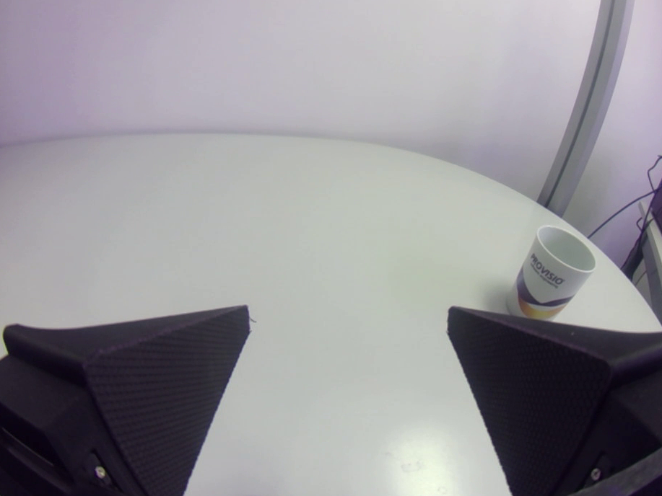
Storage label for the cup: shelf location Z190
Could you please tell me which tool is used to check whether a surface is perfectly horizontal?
A spirit level

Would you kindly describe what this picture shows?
Two dark gripper fingers reach over a shiny white table with a curved edge, where a white printed cup stands on the right, near some cables and a grey post.

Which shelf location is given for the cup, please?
Shelf location Z190

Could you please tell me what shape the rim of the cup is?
The rim of the cup is round.

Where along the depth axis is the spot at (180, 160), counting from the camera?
55.2 centimetres

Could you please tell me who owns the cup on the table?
Sorry, I can't tell from the photo who owns the cup.

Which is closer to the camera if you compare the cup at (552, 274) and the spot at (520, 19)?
The cup at (552, 274)

